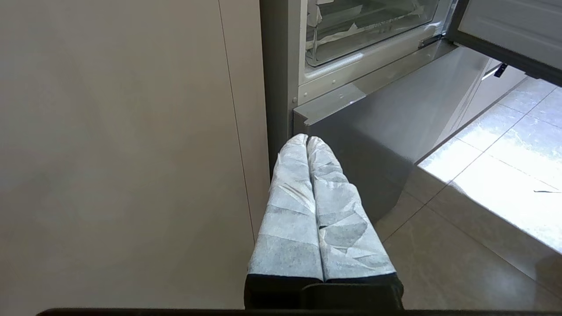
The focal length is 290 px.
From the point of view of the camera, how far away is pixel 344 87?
58.7 cm

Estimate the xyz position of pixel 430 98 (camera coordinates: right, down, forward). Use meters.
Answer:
(0.439, -0.182, 0.834)

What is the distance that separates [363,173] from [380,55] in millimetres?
321

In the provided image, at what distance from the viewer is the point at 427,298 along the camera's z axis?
1.02m

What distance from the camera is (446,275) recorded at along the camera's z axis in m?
1.07

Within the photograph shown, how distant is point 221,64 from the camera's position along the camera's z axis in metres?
0.41

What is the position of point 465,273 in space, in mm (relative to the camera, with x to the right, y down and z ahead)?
(704, 433, 1079)

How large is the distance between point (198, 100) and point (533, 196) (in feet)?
5.26

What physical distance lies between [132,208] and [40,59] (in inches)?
9.23

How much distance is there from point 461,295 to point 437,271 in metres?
0.10

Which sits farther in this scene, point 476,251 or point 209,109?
point 476,251

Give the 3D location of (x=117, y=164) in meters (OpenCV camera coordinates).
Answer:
(-0.217, 0.005, 0.377)

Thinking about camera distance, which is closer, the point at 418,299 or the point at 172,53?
the point at 172,53

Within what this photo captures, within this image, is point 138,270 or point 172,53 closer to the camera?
point 172,53

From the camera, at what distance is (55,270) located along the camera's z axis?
1.305 ft

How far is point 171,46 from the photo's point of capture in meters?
0.35

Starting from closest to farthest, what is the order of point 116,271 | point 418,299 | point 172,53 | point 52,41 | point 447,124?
1. point 52,41
2. point 172,53
3. point 116,271
4. point 418,299
5. point 447,124

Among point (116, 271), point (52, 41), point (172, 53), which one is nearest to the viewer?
point (52, 41)

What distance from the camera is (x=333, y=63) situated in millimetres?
546

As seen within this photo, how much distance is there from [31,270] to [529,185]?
1818mm

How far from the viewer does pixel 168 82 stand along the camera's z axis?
0.37 metres

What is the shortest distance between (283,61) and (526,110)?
1998 millimetres
